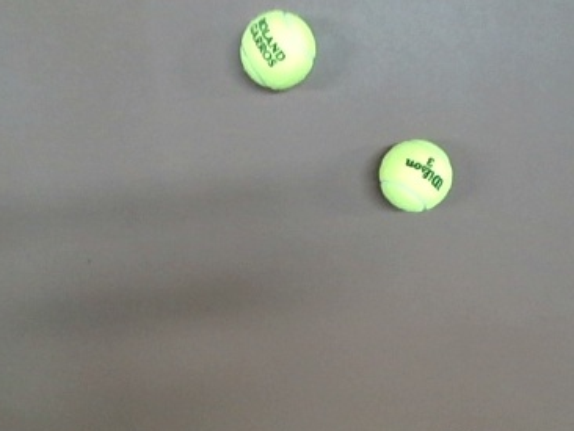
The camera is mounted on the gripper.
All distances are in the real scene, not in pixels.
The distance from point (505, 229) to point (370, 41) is 23 centimetres.
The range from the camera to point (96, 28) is 58 centimetres.
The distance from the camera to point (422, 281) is 63 centimetres.
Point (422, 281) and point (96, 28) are 41 centimetres apart.
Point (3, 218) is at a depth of 62 centimetres.
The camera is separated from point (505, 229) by 61 centimetres.
